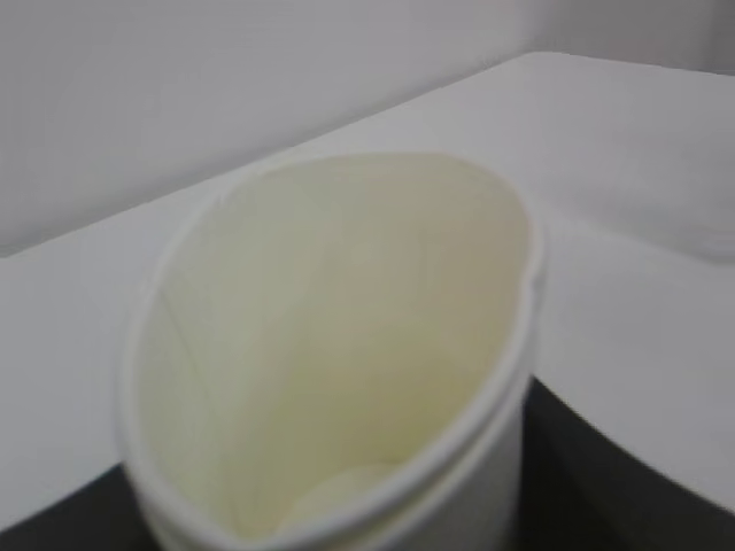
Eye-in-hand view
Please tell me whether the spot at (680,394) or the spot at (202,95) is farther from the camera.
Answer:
the spot at (202,95)
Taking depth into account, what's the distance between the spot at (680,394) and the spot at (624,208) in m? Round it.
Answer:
0.17 metres
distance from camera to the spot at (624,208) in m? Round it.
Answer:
0.36 metres
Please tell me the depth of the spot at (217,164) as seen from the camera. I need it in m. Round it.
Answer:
0.46 metres
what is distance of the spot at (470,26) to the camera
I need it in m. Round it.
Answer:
0.60 metres
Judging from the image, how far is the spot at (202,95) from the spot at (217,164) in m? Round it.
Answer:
0.06 metres
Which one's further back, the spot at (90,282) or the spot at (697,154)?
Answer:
the spot at (697,154)
